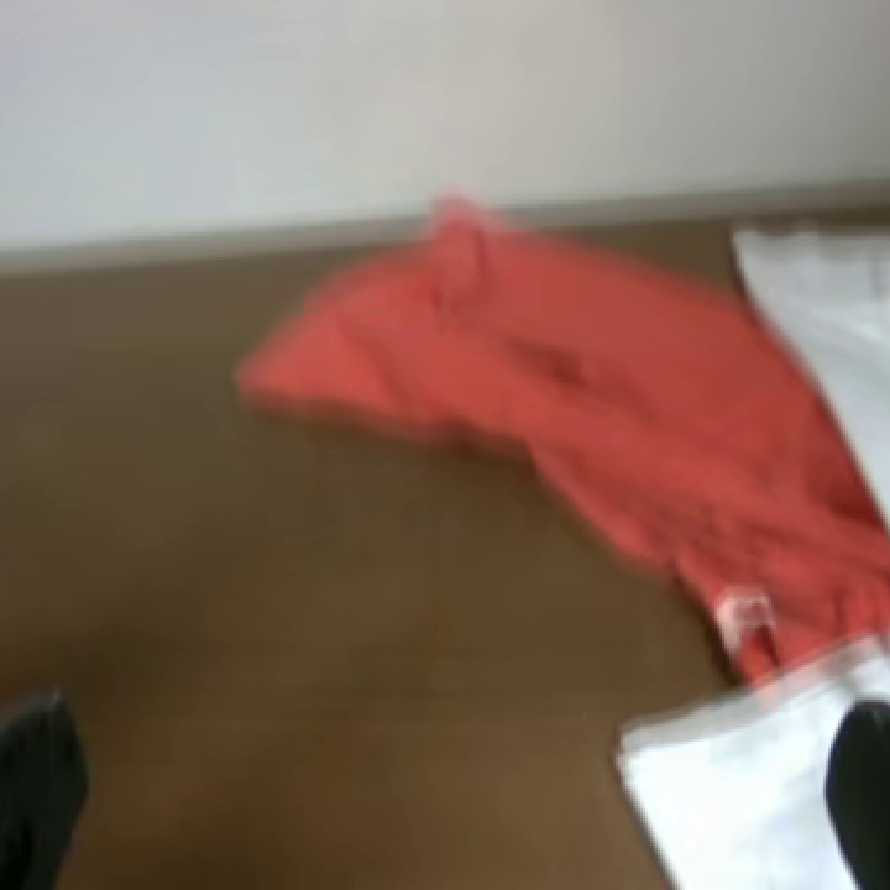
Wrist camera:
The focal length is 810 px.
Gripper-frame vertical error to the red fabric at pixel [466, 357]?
Move the gripper 6.6 centimeters down.

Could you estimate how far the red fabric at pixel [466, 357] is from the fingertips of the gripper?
That's about 34.7 centimeters.

